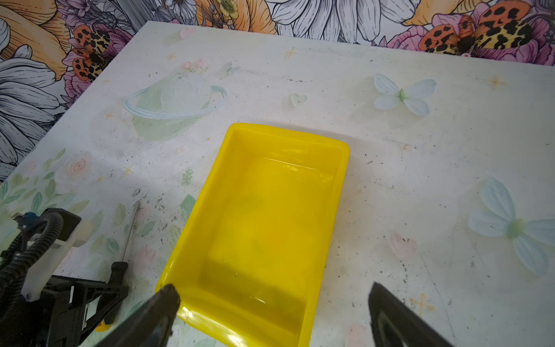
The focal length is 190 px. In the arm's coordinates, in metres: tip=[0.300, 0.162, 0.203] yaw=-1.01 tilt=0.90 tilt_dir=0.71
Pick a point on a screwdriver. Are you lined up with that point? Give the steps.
Screwdriver: pixel (120, 265)
Spot straight below the gripper: (297, 280)
Gap right in the picture: about -0.281 m
Gap up in the picture: about 0.022 m
Picture right, in the arm's axes = (cos(yaw), sin(yaw)) = (cos(-1.01), sin(-1.01)) = (0.532, -0.847)
Picture up, in the arm's axes = (-sin(yaw), cos(yaw)) = (0.847, 0.532)
Move = gap right * picture right + gap up * picture up = -0.281 * (0.532, -0.847) + 0.022 * (0.847, 0.532) = (-0.131, 0.250) m
New position = tip + move = (0.300, 0.162) + (-0.131, 0.250) = (0.169, 0.412) m
Distance to move = sqrt((-0.131)^2 + 0.250^2) = 0.282 m
Lined up (within 0.02 m)? 0.282 >= 0.02, so no
